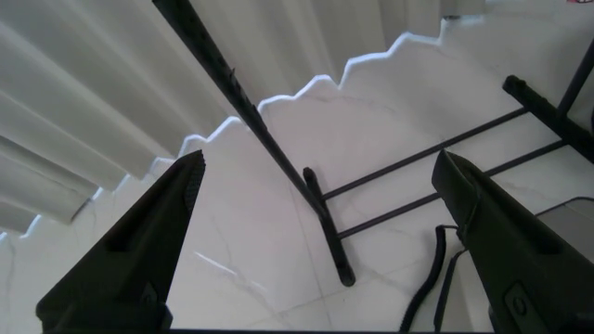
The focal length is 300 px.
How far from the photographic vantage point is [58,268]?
1279 millimetres

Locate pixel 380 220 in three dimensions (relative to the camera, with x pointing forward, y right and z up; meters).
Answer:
(0.890, 0.252, -0.153)

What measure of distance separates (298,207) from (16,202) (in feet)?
4.056

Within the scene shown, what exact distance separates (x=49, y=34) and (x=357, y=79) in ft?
3.432

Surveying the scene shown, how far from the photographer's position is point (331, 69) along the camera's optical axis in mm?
1232

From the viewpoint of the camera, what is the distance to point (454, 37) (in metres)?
1.152

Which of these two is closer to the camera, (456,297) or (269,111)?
(456,297)

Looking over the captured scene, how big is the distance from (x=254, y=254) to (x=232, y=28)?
2.552ft

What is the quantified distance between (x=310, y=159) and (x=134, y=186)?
2.750 feet

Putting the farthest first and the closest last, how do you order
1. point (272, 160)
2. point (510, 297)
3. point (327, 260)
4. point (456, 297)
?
point (272, 160) → point (327, 260) → point (456, 297) → point (510, 297)

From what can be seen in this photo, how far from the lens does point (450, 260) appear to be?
0.774 m

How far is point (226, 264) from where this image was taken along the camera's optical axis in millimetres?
998

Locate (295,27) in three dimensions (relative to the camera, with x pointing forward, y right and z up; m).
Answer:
(1.097, 0.000, 0.517)

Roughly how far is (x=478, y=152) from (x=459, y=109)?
0.176 m

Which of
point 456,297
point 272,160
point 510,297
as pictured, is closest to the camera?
point 510,297

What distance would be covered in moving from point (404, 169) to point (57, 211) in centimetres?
151.0

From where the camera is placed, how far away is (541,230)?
13.9 centimetres

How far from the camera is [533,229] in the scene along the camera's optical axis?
0.142m

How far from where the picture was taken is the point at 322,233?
934 mm

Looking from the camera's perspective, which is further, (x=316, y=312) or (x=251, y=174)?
(x=251, y=174)

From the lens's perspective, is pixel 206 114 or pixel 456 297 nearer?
pixel 456 297

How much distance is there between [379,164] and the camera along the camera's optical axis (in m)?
0.989

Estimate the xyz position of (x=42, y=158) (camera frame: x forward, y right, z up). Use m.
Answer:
(1.207, -1.028, 0.043)
